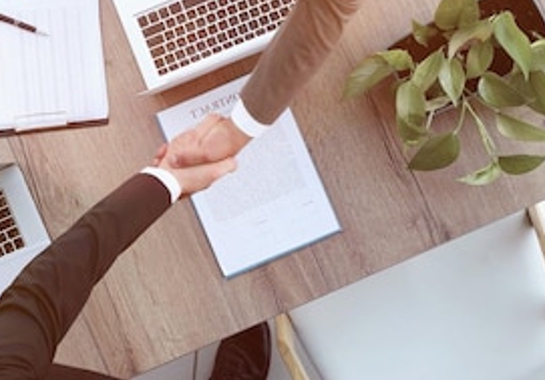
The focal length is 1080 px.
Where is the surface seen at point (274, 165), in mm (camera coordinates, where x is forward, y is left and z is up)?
(1819, -3, 41)

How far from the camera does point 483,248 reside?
2.16 m

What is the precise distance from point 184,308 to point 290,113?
376mm

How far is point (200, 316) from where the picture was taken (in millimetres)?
1845

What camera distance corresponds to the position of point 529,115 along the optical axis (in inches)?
71.8

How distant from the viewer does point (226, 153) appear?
68.7 inches

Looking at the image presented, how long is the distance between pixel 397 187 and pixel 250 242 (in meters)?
0.26

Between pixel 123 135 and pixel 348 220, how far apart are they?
1.33ft

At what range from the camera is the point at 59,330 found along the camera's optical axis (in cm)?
167

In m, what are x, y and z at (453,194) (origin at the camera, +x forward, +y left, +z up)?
(1.84, -0.30, 0.00)

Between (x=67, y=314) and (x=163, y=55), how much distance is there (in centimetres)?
46

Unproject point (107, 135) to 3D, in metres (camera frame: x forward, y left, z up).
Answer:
(1.83, 0.28, 0.09)

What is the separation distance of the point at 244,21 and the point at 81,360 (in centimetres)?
64

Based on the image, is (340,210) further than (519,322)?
No

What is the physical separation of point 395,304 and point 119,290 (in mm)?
604

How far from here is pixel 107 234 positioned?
1.64 metres

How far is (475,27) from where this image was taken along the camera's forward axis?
5.42 feet

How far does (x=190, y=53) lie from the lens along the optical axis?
5.92 ft

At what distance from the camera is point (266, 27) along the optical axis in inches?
70.7

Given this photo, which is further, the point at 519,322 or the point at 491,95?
the point at 519,322

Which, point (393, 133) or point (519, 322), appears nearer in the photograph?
point (393, 133)
